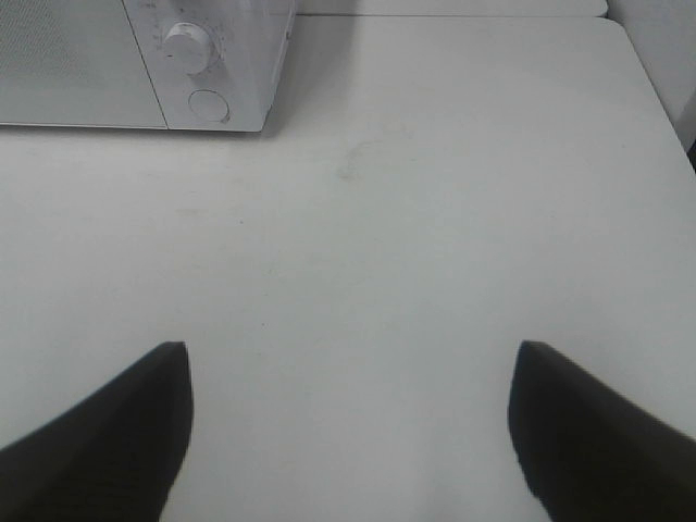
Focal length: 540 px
From the camera, how far is the spot at x=505, y=107, in cm? A rough figure will do.
Answer:
~56 cm
The spot at x=462, y=151 and the spot at x=380, y=446: which is further from the camera?
Answer:
the spot at x=462, y=151
the depth at the spot at x=227, y=56, in cm? A rough figure will do.
Answer:
~46 cm
whether the spot at x=568, y=162 is farther from the viewer than the spot at x=398, y=336
Answer:
yep
How far is the spot at x=605, y=460 from where the picture was taken, in cm? A rough figure will do.
Answer:
~8 cm
What's the straight distance from the spot at x=505, y=107 over to the spot at x=605, y=460, in cm? A rough figure will do.
Answer:
~52 cm
